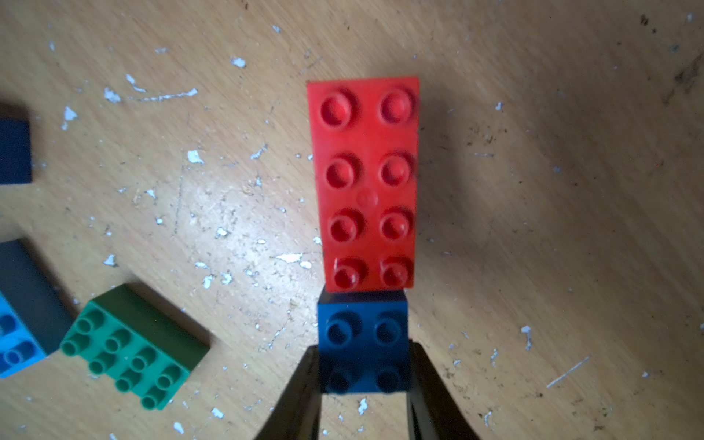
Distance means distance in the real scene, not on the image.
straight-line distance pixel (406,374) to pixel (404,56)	132 mm
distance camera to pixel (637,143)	132 mm
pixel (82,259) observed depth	146 mm
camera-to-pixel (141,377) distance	137 mm
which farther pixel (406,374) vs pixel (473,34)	pixel (473,34)
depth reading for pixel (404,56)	125 mm
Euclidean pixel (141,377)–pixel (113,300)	43 mm
